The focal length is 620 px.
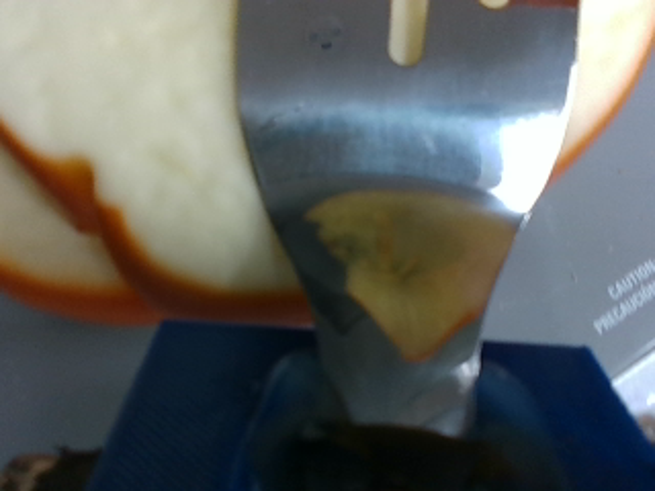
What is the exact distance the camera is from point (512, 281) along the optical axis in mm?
138

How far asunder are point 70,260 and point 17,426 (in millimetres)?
39

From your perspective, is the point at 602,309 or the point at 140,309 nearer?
the point at 140,309

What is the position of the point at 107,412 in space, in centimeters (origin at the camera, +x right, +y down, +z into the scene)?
(-4.4, 3.2, 12.0)

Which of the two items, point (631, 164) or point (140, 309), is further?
point (631, 164)

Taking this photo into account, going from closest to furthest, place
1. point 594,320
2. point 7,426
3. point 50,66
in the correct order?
1. point 50,66
2. point 7,426
3. point 594,320

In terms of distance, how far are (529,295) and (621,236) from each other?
0.027m

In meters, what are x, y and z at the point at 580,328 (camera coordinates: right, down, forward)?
(0.053, 0.018, 0.137)

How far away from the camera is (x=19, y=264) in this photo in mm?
101

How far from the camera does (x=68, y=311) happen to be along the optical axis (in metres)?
0.108

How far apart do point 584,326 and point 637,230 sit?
27 millimetres

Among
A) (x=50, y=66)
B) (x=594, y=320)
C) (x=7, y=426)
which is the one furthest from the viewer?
(x=594, y=320)

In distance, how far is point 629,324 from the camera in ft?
0.456

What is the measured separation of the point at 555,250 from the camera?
14.1cm

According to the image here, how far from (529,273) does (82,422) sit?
0.096 m

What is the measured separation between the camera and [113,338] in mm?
123

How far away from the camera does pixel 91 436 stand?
0.118 meters

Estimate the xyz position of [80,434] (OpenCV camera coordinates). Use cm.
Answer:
(-4.8, 3.6, 11.8)

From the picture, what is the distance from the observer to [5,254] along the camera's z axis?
3.93 inches

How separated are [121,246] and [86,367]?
0.125 ft

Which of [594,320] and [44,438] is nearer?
[44,438]

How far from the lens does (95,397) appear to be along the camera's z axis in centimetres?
12.0

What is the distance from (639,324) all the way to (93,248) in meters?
0.114
